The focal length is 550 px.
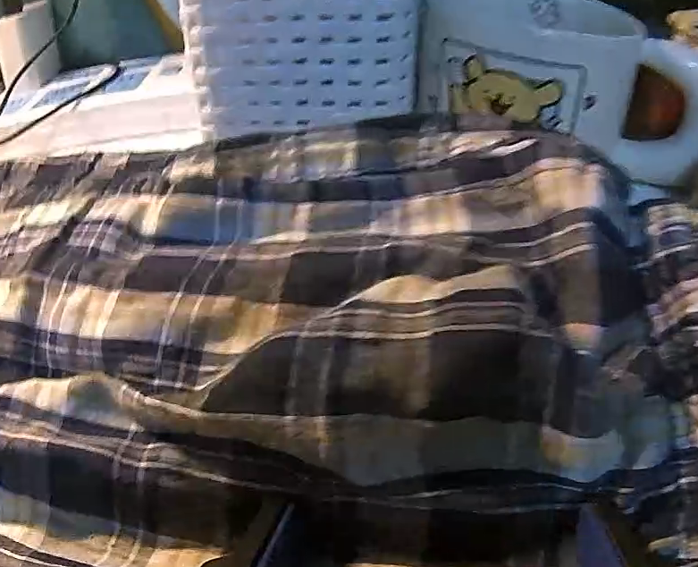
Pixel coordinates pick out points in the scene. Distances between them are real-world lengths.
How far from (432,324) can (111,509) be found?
0.09m

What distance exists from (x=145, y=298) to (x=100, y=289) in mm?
18

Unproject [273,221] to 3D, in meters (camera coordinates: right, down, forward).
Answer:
(-0.023, -0.019, 0.164)

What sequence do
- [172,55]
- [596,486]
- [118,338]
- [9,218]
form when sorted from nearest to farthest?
[596,486] < [118,338] < [9,218] < [172,55]

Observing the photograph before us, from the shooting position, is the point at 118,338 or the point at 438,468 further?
the point at 118,338

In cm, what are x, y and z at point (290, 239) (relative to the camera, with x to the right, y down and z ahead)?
(-1.7, -1.3, 15.7)

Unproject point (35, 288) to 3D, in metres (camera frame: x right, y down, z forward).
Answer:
(-0.099, -0.002, 0.153)

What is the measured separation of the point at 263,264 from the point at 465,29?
12.3 cm

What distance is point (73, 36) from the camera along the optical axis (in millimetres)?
308

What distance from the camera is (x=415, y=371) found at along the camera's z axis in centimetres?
10.3

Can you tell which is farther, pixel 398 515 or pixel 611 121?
pixel 611 121

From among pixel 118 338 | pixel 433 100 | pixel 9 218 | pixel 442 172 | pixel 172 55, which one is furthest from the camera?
pixel 172 55

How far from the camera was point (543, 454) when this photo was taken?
9.9 centimetres

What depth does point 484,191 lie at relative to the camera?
150 millimetres

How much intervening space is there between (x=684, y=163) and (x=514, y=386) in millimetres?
187

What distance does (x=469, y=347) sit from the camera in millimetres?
103

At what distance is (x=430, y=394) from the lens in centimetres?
10.2

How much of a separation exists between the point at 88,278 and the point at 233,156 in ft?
0.20

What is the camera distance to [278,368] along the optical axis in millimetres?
112

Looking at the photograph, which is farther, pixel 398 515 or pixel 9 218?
pixel 9 218

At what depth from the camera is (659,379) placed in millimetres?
107

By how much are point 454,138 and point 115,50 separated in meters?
0.27

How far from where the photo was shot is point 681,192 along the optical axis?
0.724ft
